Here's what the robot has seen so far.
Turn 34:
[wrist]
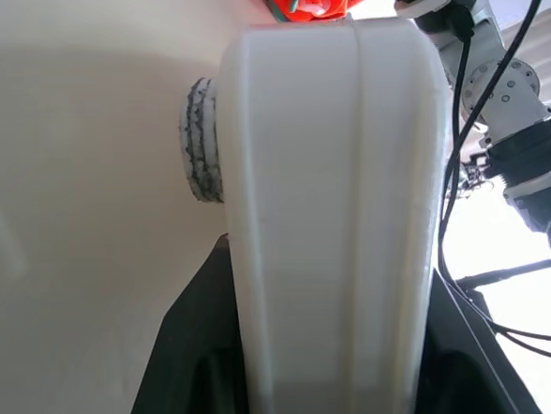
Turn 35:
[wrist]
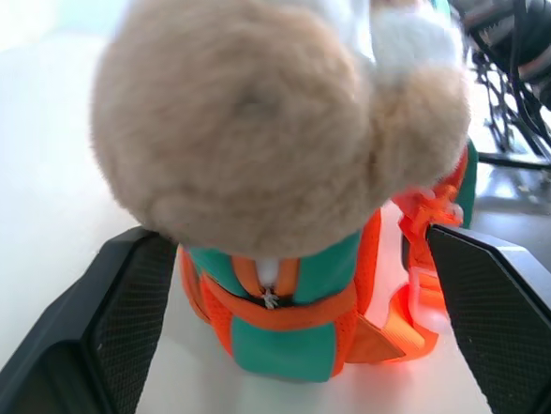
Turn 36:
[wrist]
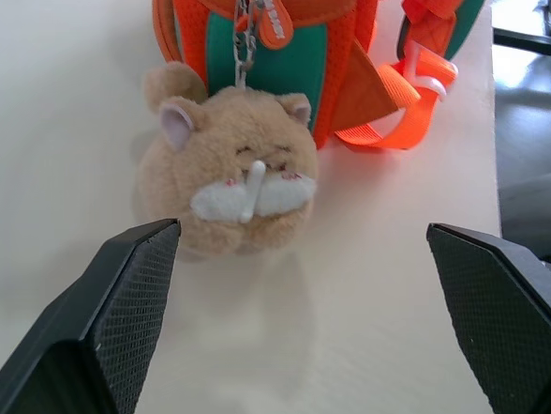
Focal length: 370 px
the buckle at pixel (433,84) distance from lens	221 mm
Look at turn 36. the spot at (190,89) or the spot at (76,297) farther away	the spot at (190,89)
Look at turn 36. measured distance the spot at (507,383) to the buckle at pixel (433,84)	193 mm
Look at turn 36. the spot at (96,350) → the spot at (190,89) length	145 mm
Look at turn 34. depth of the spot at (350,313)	55 mm
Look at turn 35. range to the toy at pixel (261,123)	63 mm
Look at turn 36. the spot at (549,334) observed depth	59 mm
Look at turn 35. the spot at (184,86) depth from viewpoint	63 mm
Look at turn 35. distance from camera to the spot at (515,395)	67 mm
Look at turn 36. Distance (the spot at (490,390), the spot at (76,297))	82 mm
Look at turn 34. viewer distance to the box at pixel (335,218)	53 mm
